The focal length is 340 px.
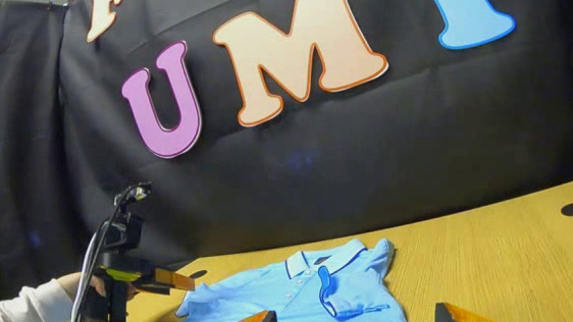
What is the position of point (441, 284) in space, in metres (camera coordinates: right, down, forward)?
(0.196, 0.184, 0.365)

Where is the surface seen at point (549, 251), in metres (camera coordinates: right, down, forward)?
(0.339, 0.136, 0.315)

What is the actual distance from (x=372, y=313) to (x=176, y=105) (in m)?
0.706

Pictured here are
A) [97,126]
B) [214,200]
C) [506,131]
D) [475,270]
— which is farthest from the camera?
[97,126]

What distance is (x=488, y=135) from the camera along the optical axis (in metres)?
0.563

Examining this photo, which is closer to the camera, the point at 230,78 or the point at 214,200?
the point at 230,78

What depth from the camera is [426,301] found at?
34.2 centimetres

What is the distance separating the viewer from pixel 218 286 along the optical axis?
64.2 centimetres

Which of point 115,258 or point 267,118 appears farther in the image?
point 267,118

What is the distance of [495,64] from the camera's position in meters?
0.532

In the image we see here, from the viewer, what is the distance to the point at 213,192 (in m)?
0.830

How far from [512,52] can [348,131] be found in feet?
1.308

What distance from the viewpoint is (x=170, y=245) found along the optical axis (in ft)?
3.058

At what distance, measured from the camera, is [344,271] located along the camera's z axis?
1.729 feet

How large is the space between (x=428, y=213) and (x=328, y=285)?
0.314 meters

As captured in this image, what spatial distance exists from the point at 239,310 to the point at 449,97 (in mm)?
591

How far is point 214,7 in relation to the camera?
0.747 m

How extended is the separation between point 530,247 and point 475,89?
1.215ft

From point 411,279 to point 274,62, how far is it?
56.7 centimetres

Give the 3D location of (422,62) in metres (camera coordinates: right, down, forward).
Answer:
(0.264, -0.228, 0.592)

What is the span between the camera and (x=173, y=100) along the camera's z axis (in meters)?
0.812

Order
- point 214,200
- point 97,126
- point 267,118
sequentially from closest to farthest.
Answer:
point 267,118
point 214,200
point 97,126
